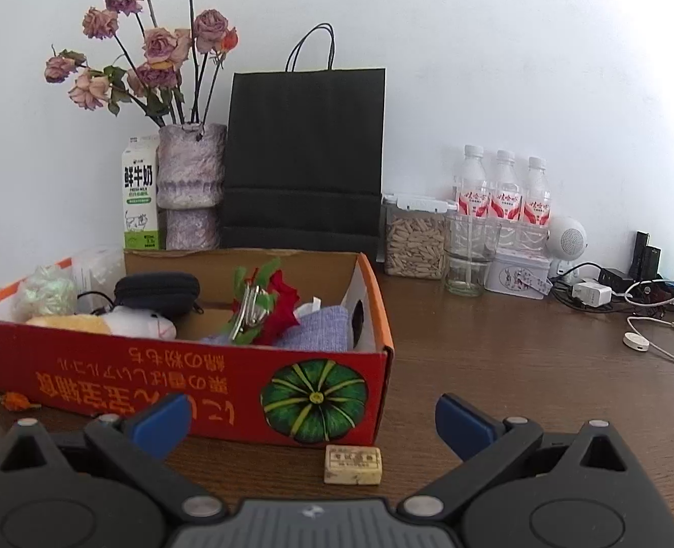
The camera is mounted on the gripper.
Q: Check: point column 433, row 332 nearer than 0.7 m to camera? (yes/no)
A: yes
Q: Check: point column 188, row 15 nearer than 1 m to camera? (yes/no)
A: yes
Q: Check: point column 71, row 504 nearer than 0.09 m to camera? (yes/no)
A: yes
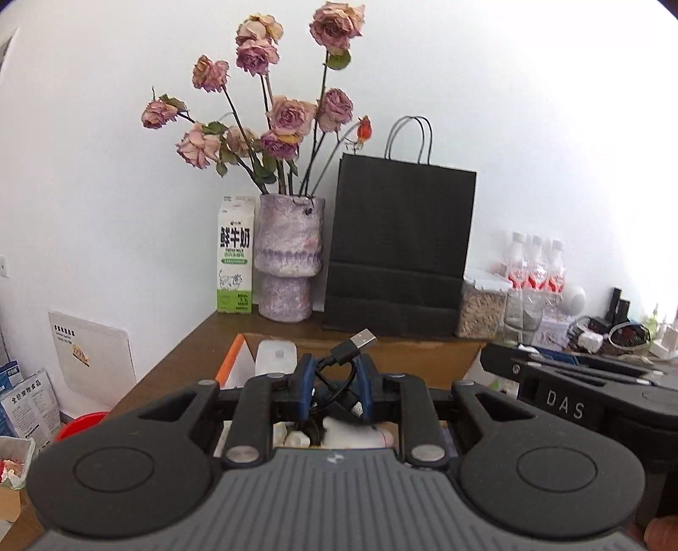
Q: Check: point column 188, row 185 nearer than 0.3 m to camera? (yes/no)
A: no
Q: Check: point column 297, row 335 nearer than 1.2 m to camera? (yes/no)
A: yes
Q: Check: point column 587, row 347 nearer than 0.4 m to camera? (yes/no)
A: no
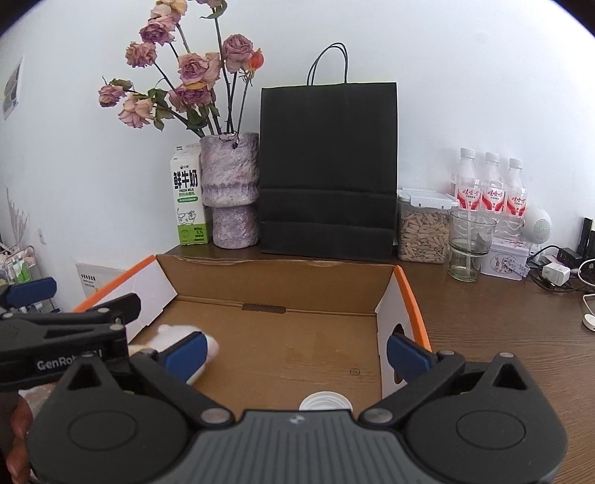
Q: Check: point column 379, row 347 nearer than 0.2 m to camera? (yes/no)
A: no
Q: Check: point column 388, row 38 nearer than 0.72 m to camera? (yes/no)
A: yes
Q: Check: point column 143, row 159 nearer than 1 m to camera? (yes/no)
A: yes
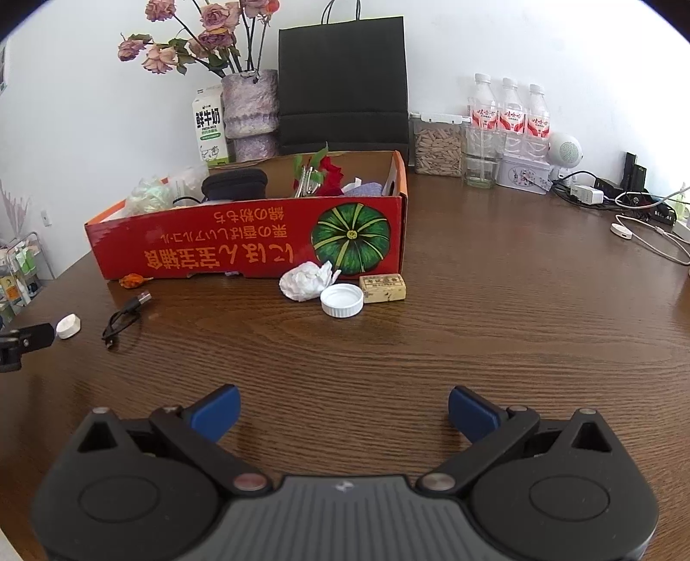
Q: Check: point column 546, row 176 nearer than 0.85 m to camera? (yes/no)
A: yes
Q: Check: point column 362, row 412 nearer than 0.38 m to camera? (yes/no)
A: yes
Q: Check: point column 264, row 432 nearer than 0.08 m to camera? (yes/no)
A: no
